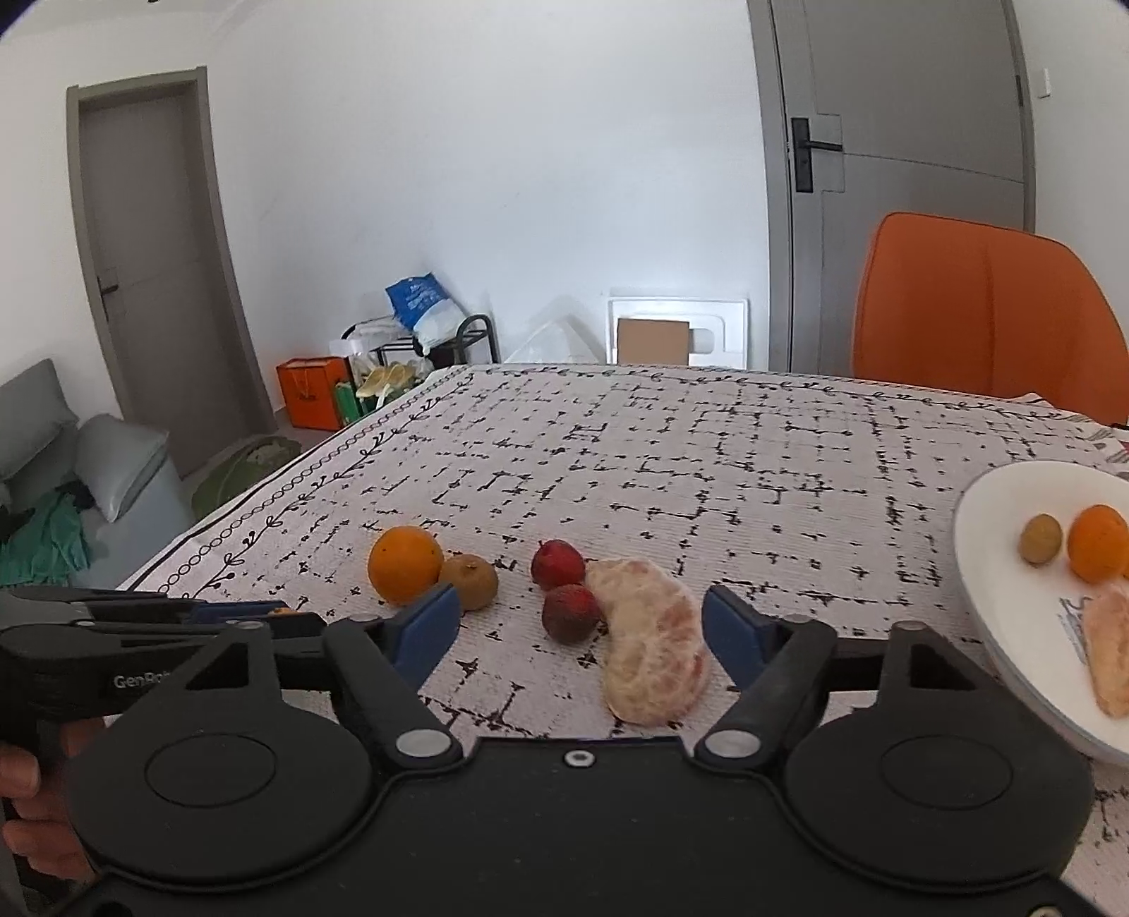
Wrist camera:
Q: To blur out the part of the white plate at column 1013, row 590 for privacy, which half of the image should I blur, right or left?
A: Right.
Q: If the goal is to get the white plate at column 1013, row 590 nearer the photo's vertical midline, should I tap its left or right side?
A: Right.
